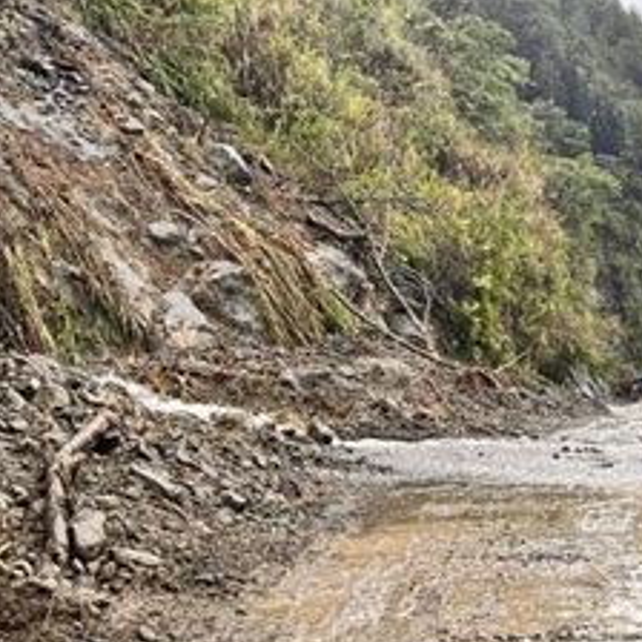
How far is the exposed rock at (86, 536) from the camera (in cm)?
504.7
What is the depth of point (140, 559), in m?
5.090
